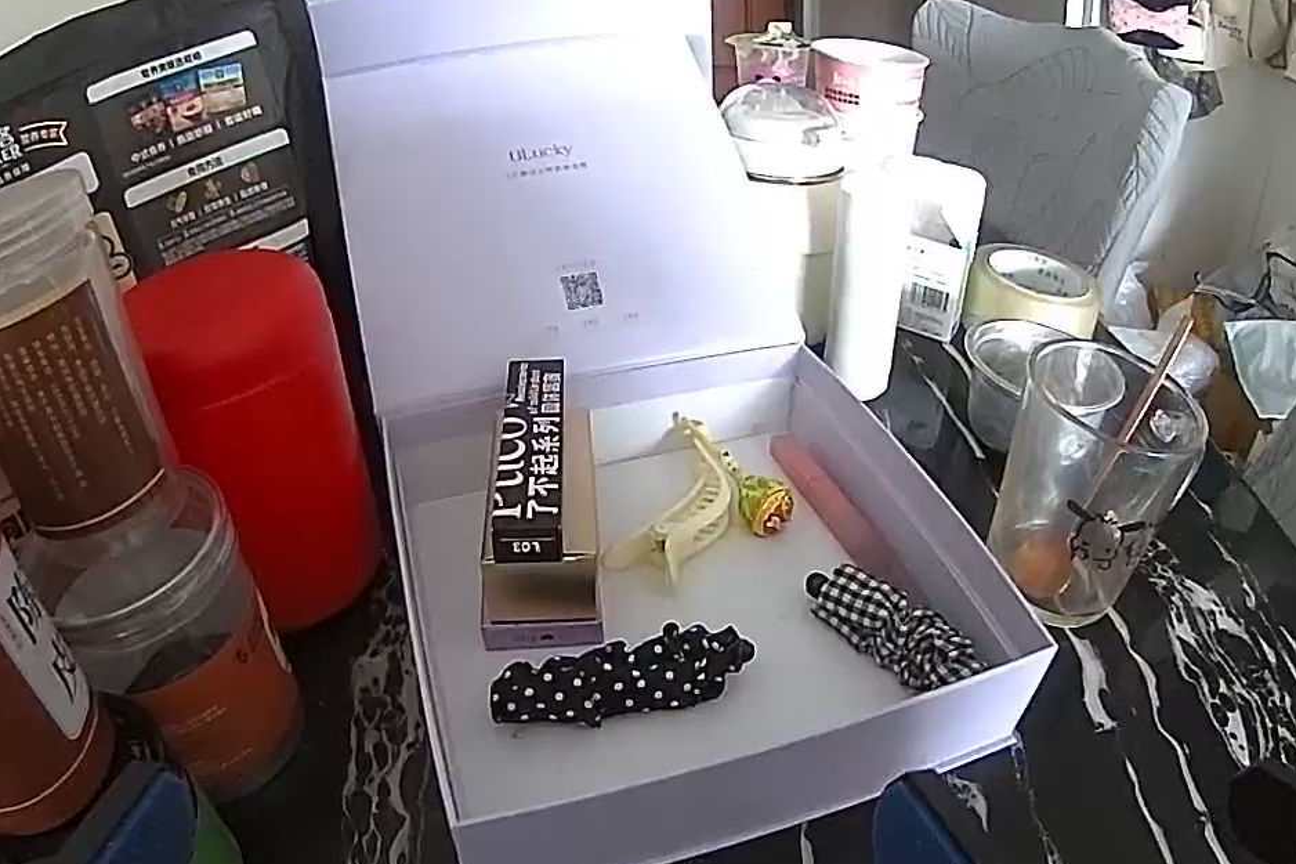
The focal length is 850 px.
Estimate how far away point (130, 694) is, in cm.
25.7
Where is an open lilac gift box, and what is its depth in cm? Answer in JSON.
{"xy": [738, 778], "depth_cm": 25.2}
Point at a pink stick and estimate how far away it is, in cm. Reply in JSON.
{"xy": [832, 498], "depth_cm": 39.0}
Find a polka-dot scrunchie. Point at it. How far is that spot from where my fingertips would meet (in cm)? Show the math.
Where the fingertips would meet: pixel (522, 748), depth ≈ 13.1 cm
Polka-dot scrunchie: pixel (618, 678), depth ≈ 31.3 cm
Forward = object depth - fingertip depth = 31.3 - 13.1 = 18.2 cm
Right of the fingertips ≈ 3.5 cm
Down from the fingertips ≈ 2.2 cm
Total distance = √(forward² + right² + down²) = √(18.2² + 3.5² + 2.2²) = 18.7 cm
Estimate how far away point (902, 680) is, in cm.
31.8
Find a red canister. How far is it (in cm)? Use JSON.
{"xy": [252, 419], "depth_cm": 30.0}
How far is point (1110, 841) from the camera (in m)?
0.253
